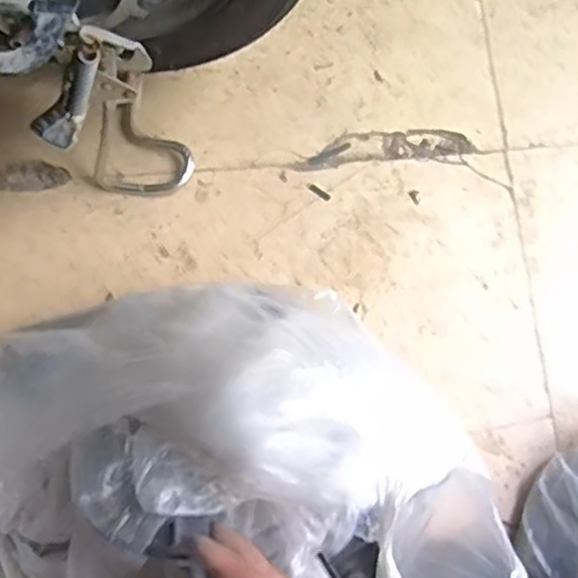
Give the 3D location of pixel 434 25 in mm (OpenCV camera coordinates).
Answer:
(145, -264, 732)

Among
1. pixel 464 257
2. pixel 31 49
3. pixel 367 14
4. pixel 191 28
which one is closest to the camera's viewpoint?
pixel 31 49

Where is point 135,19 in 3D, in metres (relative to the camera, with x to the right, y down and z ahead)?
(-0.131, -0.228, 0.597)

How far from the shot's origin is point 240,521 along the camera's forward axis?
17.51 inches

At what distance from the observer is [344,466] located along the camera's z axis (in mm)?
399

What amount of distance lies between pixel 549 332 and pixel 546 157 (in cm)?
16.9

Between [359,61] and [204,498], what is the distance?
0.48m

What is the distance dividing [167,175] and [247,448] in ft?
1.22

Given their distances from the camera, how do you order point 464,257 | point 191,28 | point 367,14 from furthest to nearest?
point 367,14
point 464,257
point 191,28

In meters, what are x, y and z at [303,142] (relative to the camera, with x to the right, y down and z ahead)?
(0.013, -0.141, 0.688)

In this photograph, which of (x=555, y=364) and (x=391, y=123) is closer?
(x=555, y=364)

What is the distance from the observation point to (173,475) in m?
0.41

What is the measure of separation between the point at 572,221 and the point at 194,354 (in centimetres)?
41.8

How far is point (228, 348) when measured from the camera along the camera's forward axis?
0.40 metres

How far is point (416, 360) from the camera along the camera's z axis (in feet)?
2.04

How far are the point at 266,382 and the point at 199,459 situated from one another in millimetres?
73

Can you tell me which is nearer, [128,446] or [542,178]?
[128,446]

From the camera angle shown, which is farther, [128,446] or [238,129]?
[238,129]

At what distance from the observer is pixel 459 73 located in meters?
0.72

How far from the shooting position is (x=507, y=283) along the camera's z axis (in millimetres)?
650

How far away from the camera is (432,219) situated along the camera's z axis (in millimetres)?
663

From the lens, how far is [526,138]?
693 mm

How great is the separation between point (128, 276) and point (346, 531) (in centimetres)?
31.1
